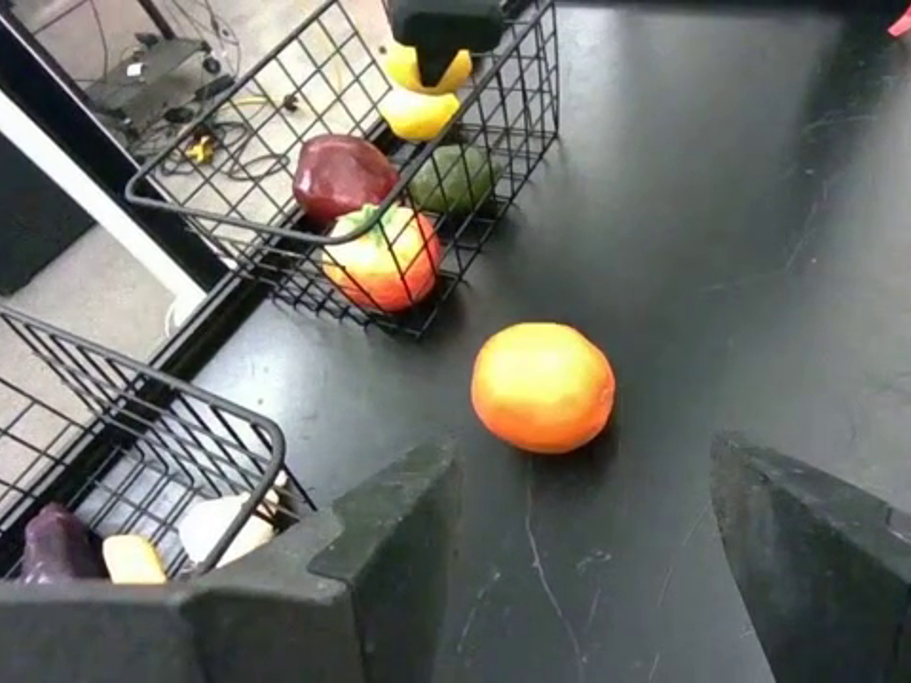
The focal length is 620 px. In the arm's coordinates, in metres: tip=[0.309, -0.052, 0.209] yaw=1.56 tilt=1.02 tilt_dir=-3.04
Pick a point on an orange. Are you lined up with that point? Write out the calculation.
Orange: pixel (545, 387)
Spot straight below the gripper: (649, 674)
Gap right in the image ~ -0.035 m
Gap up in the image ~ 0.121 m
Image right, in the arm's axes = (cos(yaw), sin(yaw)) = (cos(1.56), sin(1.56)) = (0.011, 1.000)
Image up, in the arm's axes = (-sin(yaw), cos(yaw)) = (-1.000, 0.011)
Move = gap right * image right + gap up * image up = -0.035 * (0.011, 1.000) + 0.121 * (-1.000, 0.011) = (-0.121, -0.034) m
Goal = tip + move = (0.309, -0.052) + (-0.121, -0.034) = (0.188, -0.086) m
Distance to move = sqrt((-0.121)**2 + (-0.034)**2) = 0.126 m
Lined up (within 0.02 m)? 0.126 >= 0.02, so no
